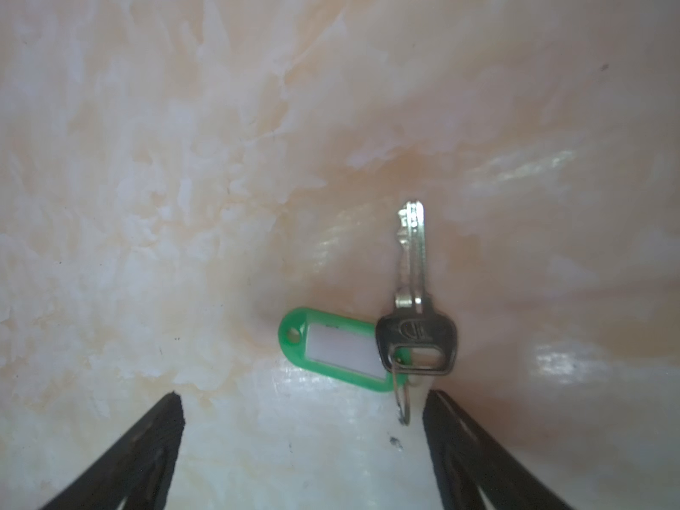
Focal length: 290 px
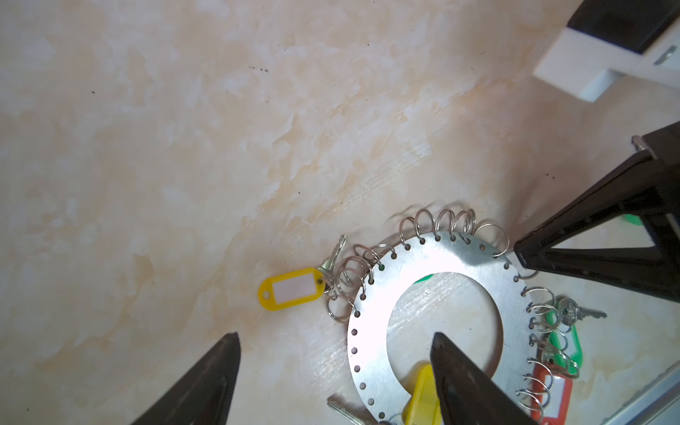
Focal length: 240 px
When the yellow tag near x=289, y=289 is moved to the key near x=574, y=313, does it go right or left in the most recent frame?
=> right
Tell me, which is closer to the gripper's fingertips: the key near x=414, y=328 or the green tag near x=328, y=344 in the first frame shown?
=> the green tag
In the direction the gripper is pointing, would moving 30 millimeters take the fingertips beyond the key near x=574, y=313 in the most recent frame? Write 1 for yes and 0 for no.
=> 0
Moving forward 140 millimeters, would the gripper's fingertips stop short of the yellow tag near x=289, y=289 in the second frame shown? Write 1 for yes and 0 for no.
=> 0
